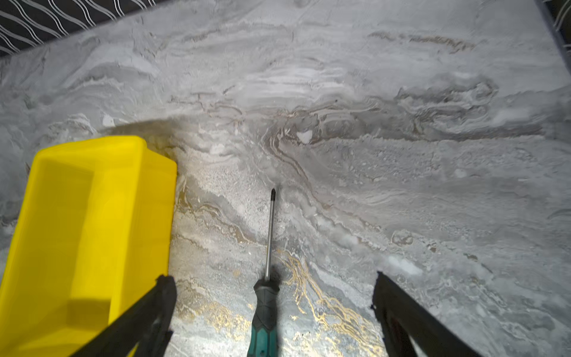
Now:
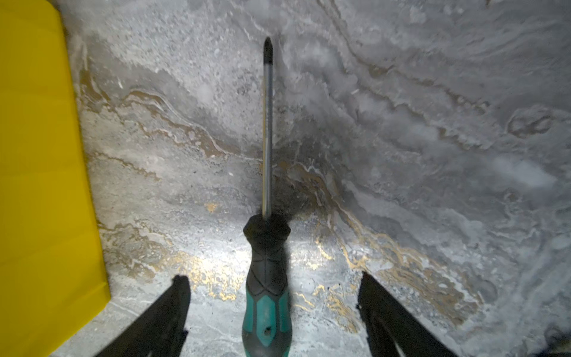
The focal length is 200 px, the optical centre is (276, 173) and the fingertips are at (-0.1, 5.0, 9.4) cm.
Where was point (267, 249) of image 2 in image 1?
[265, 299]
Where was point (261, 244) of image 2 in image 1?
[262, 295]
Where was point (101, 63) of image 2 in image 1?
[192, 189]
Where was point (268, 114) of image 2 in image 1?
[271, 223]
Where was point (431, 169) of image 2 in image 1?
[357, 259]
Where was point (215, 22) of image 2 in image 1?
[250, 176]
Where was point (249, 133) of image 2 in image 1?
[261, 231]
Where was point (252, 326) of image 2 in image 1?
[253, 350]
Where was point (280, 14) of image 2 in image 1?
[280, 176]
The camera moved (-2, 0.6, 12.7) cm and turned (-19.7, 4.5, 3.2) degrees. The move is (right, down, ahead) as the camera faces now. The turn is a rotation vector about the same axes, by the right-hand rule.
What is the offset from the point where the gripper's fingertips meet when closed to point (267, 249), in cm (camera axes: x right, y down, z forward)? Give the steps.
Same point in image 1: (265, 299)
Lens distortion: small, but non-square pixels can throw off triangulation
Depth by eye ≈ 11.8 cm
Right of the camera ≈ -0.5 cm
Down from the camera ≈ 4.2 cm
From the fingertips = (right, down, depth) - fingertips = (-0.5, 4.2, 11.8) - (-0.1, 5.0, 9.4) = (-0.4, -0.8, 2.4) cm
Is that point where the fingertips would close? no
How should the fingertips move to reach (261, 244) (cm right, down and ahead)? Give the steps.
Same point in image 1: (262, 295)
Lens distortion: small, but non-square pixels can throw off triangulation
Depth by eye ≈ 11.7 cm
Right of the camera ≈ -0.9 cm
Down from the camera ≈ 3.8 cm
From the fingertips = (right, down, depth) - fingertips = (-0.9, 3.8, 11.7) - (-0.1, 5.0, 9.4) = (-0.8, -1.2, 2.3) cm
Is that point where the fingertips would close? no
